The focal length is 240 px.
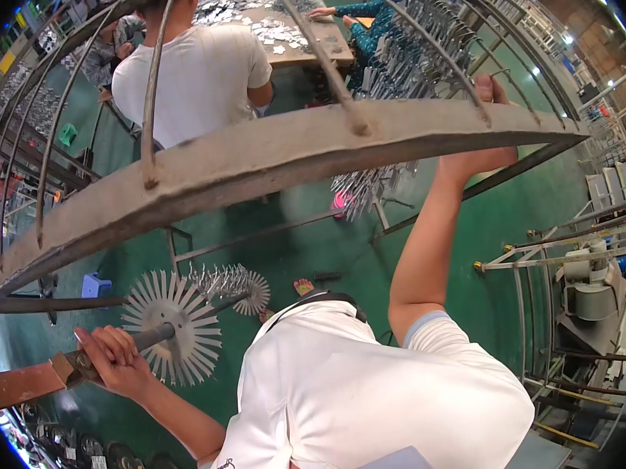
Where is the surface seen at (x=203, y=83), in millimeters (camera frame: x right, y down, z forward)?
(-262, -360, 449)

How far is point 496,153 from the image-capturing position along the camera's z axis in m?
0.19

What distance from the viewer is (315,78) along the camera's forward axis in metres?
1.27

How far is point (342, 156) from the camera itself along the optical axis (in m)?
0.11

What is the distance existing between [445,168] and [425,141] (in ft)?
0.55

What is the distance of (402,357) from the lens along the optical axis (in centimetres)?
21.0

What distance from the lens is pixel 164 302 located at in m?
0.35

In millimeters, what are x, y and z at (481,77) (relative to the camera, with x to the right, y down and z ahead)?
(175, -163, 164)

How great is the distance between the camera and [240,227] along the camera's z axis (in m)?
1.55

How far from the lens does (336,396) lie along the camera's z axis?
18.9 centimetres

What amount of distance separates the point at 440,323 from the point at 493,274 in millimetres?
1945

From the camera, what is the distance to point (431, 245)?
0.30 m

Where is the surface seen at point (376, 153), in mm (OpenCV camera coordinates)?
(32, -41, 113)

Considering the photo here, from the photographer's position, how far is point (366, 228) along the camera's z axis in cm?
162.1
